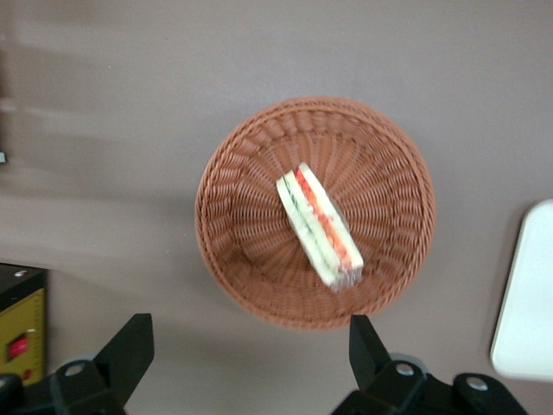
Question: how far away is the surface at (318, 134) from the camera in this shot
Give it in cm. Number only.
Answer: 43.0

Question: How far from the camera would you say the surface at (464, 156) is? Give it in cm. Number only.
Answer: 44.9

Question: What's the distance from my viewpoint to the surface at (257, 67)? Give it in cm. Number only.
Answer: 42.9

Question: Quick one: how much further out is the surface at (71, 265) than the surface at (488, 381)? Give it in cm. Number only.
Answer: 38.7

